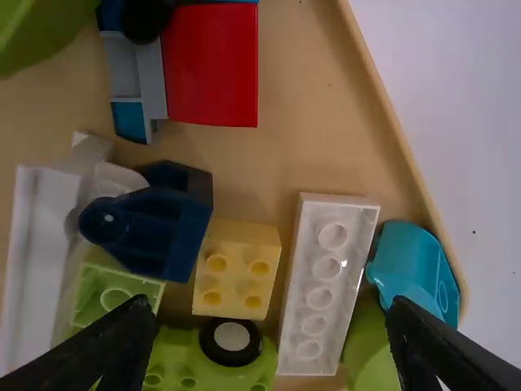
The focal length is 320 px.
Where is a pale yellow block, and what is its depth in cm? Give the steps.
Position in the image: (236, 269)
Edge pixels: (229, 317), (244, 221)
Apparent size = √((244 − 229)² + (317 − 221)²) = 97 px
Physical size ≈ 4.2 cm
Distance from the camera = focal length × physical size / apparent size = 320 × 4.2 / 97 = 13.9 cm
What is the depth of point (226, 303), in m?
0.134
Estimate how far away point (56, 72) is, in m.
0.113
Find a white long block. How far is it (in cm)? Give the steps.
Position in the image: (326, 281)
Edge pixels: (288, 281), (357, 292)
Apparent size = √((357 − 288)² + (292 − 281)²) = 70 px
Physical size ≈ 3.3 cm
Distance from the camera = focal length × physical size / apparent size = 320 × 3.3 / 70 = 15.1 cm
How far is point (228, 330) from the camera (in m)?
0.151
